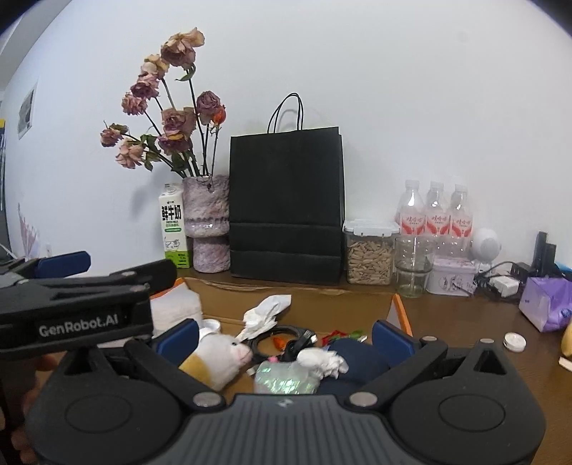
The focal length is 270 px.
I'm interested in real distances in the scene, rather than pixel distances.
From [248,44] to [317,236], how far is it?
0.574 meters

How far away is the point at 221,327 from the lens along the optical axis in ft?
1.287

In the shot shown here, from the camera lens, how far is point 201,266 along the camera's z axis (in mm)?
653

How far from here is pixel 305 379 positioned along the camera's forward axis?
0.210m

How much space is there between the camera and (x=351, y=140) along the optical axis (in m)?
0.572

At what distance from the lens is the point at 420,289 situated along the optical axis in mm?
479

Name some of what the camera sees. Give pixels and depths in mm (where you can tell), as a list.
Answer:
- black cable [286,336]
- iridescent pouch [286,381]: 210 mm
- white cap [515,342]
- white plush toy [218,358]: 252 mm
- tissue wad [322,361]: 214 mm

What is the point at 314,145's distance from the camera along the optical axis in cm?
49.8

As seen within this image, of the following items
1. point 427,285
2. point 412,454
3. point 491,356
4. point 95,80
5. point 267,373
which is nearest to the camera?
point 412,454

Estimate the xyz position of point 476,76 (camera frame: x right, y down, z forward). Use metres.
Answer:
(0.475, -0.457, 0.418)

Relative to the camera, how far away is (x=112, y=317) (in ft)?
0.309

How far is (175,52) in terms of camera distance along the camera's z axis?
1.081ft

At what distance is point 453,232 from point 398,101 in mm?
333

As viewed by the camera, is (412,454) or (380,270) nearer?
(412,454)

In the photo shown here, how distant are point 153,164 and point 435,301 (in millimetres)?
864

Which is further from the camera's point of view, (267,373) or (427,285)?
(427,285)

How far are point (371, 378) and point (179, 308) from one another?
224 millimetres

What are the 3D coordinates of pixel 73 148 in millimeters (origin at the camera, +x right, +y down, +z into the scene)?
(-990, -506, 854)
